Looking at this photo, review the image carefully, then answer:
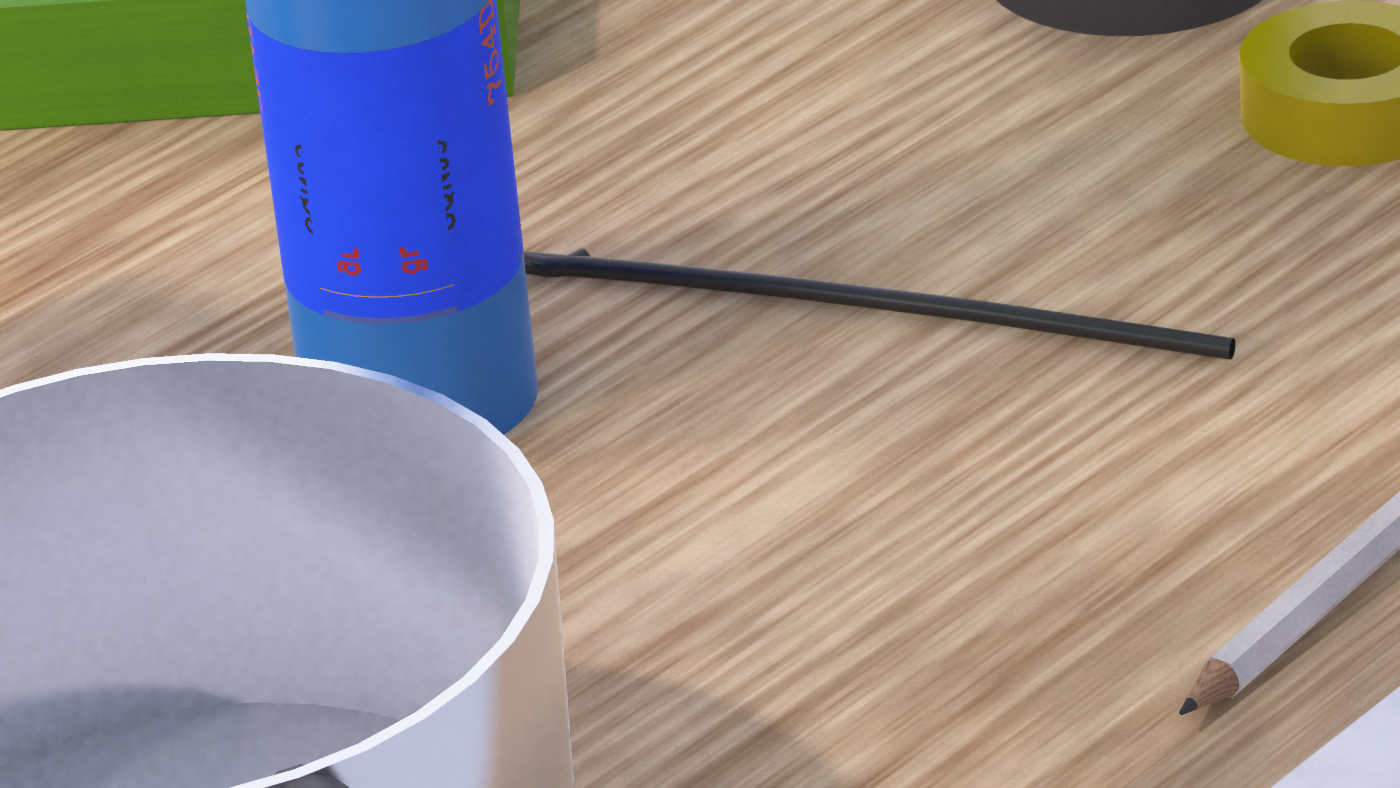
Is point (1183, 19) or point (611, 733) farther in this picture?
point (1183, 19)

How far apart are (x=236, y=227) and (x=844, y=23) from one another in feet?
0.63

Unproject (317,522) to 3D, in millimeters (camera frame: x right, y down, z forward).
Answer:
(-86, 29, 1117)

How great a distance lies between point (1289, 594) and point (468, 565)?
19.2 centimetres

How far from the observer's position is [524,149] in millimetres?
1368

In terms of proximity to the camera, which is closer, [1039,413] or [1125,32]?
[1039,413]

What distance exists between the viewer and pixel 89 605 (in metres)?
1.13

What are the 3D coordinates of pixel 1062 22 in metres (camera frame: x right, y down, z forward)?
(0.102, -0.105, 1.402)

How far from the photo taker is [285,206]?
1214 mm

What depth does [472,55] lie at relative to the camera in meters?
1.19

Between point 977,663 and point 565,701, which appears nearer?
point 565,701

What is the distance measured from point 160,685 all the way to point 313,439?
0.08 meters

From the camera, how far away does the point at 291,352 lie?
128.6 cm

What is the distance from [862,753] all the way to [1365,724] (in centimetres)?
137.7

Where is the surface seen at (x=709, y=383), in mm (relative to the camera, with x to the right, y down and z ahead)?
(2, -3, 1258)

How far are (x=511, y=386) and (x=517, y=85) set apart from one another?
7.09 inches

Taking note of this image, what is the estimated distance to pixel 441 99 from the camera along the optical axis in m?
1.19

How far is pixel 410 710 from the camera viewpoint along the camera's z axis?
3.718 ft

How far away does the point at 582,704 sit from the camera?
3.751 feet

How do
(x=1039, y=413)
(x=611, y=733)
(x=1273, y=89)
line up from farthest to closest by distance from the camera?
1. (x=1273, y=89)
2. (x=1039, y=413)
3. (x=611, y=733)

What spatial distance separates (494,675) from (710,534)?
0.688 ft

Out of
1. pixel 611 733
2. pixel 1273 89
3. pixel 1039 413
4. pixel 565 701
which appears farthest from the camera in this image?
pixel 1273 89

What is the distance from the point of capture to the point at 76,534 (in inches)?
44.01
